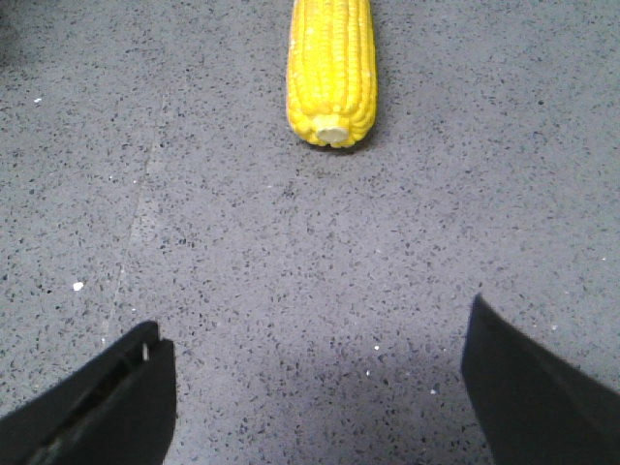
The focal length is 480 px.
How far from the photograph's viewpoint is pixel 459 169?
0.282 m

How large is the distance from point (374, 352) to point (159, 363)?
0.482 feet

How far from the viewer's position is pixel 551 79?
12.33 inches

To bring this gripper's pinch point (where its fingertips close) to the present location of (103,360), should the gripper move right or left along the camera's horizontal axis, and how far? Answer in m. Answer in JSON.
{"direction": "left", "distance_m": 0.042}

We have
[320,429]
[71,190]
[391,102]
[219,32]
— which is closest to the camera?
[320,429]

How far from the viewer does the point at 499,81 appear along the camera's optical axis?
0.313 meters

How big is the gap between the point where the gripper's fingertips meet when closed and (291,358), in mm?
121

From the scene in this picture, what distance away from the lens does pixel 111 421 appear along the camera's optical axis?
8.5 cm

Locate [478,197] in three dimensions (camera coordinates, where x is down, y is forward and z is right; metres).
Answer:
(-0.014, 0.273, 0.098)

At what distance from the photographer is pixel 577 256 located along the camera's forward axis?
10.07 inches

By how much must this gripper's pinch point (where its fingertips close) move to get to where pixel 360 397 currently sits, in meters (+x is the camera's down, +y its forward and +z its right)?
(0.050, 0.107, 0.022)

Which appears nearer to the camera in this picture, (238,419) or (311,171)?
(238,419)

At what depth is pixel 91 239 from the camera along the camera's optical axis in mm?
262

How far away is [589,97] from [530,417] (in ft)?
0.936

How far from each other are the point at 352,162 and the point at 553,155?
4.70 inches

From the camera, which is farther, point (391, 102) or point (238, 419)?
point (391, 102)

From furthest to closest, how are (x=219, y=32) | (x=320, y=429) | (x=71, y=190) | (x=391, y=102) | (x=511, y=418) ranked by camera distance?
(x=219, y=32), (x=391, y=102), (x=71, y=190), (x=320, y=429), (x=511, y=418)

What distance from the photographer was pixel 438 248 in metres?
0.258

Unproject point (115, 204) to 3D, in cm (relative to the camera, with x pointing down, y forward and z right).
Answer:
(-0.9, 27.1, -10.8)

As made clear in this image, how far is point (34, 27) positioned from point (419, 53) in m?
0.268

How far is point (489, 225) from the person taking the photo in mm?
265

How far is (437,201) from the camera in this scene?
27.2 cm

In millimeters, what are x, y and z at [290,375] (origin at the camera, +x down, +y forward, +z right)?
(74, 229, -8)

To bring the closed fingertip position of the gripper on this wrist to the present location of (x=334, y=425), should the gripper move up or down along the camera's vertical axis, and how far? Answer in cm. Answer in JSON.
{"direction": "down", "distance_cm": 6.1}

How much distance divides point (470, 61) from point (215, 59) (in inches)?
6.72

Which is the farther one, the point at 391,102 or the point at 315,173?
the point at 391,102

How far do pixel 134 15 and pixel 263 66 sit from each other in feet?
0.345
